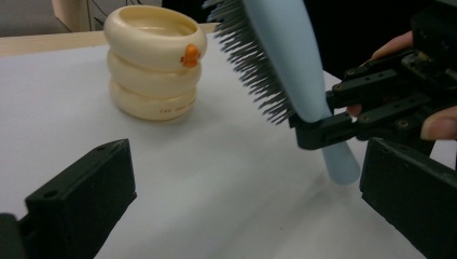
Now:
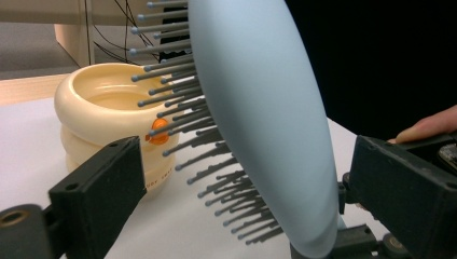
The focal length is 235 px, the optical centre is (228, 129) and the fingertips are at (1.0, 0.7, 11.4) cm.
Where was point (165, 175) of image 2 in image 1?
[191, 103]
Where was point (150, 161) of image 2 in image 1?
[181, 85]
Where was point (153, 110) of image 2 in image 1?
[186, 37]
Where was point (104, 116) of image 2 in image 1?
[148, 39]
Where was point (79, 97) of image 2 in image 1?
[126, 25]
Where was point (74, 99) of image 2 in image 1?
[123, 26]
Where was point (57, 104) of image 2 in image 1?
[107, 31]
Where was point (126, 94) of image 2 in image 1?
[159, 30]
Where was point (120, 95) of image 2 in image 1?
[154, 30]
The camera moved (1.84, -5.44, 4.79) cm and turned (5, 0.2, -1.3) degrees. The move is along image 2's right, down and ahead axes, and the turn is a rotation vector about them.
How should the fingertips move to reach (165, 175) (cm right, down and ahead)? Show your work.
Match in image 1: (191, 103)
Lens distortion: small
Corrected for the turn = (191, 103) rotated by (-5, -0.2, 1.3) degrees = (191, 123)
Parallax in y = 123 - 175 = -52 px
Pixels from centre = 123 - 129 = -6 px
Depth = (focal length × move down - pixels from centre × move ahead) / parallax = (235 × (-5.44) - (-6) × 4.79) / (-52) = (-1278.4 - (-28.74)) / (-52) = -1249.66 / (-52) = 24.0 cm
Right of the camera = (x - centre x) × depth / focal length = (165 - 228) × 24.0 / 235 = -6.4 cm
Down from the camera = (y - centre y) × depth / focal length = (175 - 129) × 24.0 / 235 = 4.7 cm
Offset = (right, down, depth) - fingertips = (-6.4, 4.7, 24.0) - (1.0, 0.7, 11.4) = (-7.4, 4.0, 12.6) cm
Between the fingers? no
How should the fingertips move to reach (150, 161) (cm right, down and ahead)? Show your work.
Match in image 1: (181, 85)
Lens distortion: small
Corrected for the turn = (181, 85) rotated by (-5, -0.2, 1.3) degrees = (182, 105)
Parallax in y = 105 - 161 = -56 px
Pixels from centre = 105 - 129 = -24 px
Depth = (focal length × move down - pixels from centre × move ahead) / parallax = (235 × (-5.44) - (-24) × 4.79) / (-56) = (-1278.4 - (-114.96)) / (-56) = -1163.44 / (-56) = 20.8 cm
Right of the camera = (x - centre x) × depth / focal length = (150 - 228) × 20.8 / 235 = -6.9 cm
Down from the camera = (y - centre y) × depth / focal length = (161 - 129) × 20.8 / 235 = 2.8 cm
Offset = (right, down, depth) - fingertips = (-6.9, 2.8, 20.8) - (1.0, 0.7, 11.4) = (-7.9, 2.1, 9.4) cm
Between the fingers? no
